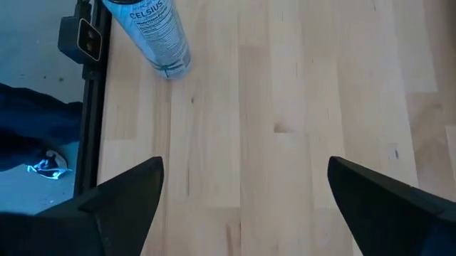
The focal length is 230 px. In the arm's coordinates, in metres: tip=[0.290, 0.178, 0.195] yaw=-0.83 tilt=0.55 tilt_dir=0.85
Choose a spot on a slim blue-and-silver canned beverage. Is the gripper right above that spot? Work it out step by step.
Slim blue-and-silver canned beverage: pixel (147, 18)
Spot straight below the gripper: (246, 171)
Offset right in the picture ≈ -0.082 m
Offset up in the picture ≈ 0.125 m
Picture right, in the arm's axes = (cos(yaw), sin(yaw)) = (cos(-0.83), sin(-0.83)) = (0.675, -0.738)
Picture up, in the arm's axes = (-sin(yaw), cos(yaw)) = (0.738, 0.675)
Move = offset right · picture right + offset up · picture up = -0.082 · (0.675, -0.738) + 0.125 · (0.738, 0.675) = (0.037, 0.145) m
Goal = tip + move = (0.290, 0.178) + (0.037, 0.145) = (0.327, 0.323) m
Length of the move = √(0.037² + 0.145²) = 0.150 m
Lined up (within 0.02 m)? 0.150 ≥ 0.02, so no
